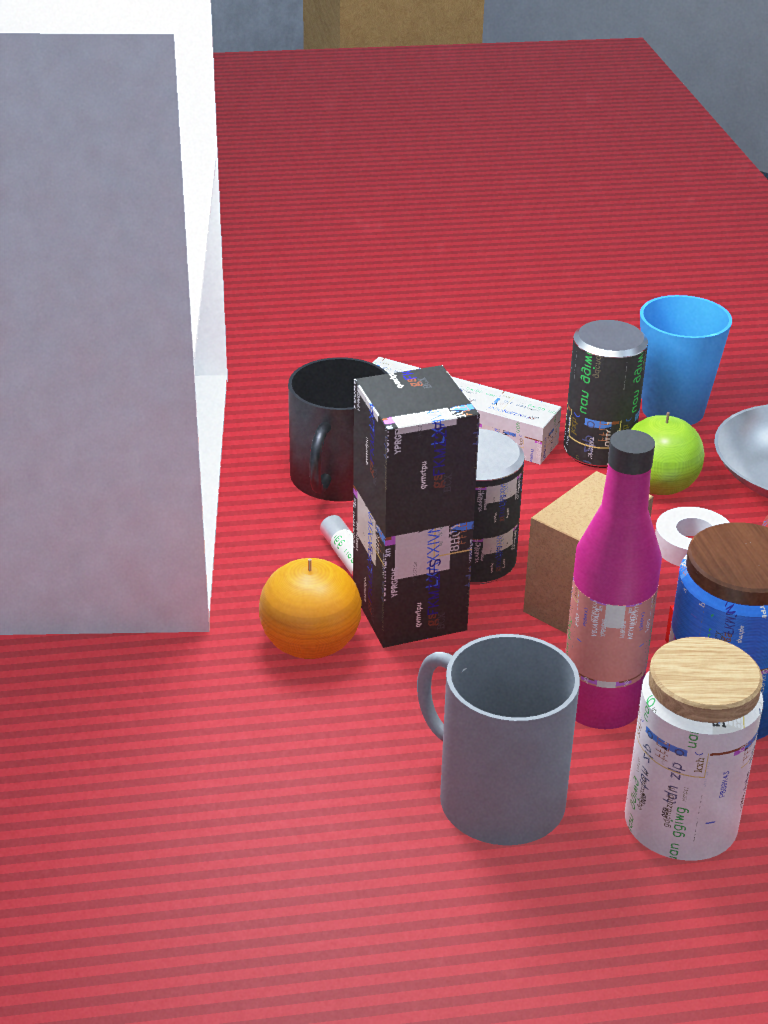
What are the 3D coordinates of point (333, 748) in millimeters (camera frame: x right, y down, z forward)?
(-36, 171, 1159)

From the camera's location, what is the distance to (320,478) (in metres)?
1.369

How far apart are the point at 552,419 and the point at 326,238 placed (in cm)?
51.3

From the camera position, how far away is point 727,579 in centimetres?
109.6

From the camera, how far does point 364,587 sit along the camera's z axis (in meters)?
1.273

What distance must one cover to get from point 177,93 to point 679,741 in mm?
519

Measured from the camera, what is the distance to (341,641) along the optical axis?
121.5 centimetres

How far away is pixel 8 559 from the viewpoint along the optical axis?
1.218 meters

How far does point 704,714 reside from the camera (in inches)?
39.29

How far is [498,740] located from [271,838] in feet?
0.576

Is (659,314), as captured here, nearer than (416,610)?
No

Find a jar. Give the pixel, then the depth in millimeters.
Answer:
(693, 748), 1011 millimeters

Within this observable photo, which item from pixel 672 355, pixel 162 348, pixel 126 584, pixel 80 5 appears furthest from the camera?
pixel 672 355

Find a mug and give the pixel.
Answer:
(324, 427)

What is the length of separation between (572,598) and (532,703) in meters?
0.083

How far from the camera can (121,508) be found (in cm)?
119.6

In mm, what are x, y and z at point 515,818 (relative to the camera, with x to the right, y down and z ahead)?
(88, 204, 1069)

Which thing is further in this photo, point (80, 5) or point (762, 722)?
point (762, 722)

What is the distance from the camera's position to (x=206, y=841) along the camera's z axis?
42.59 inches
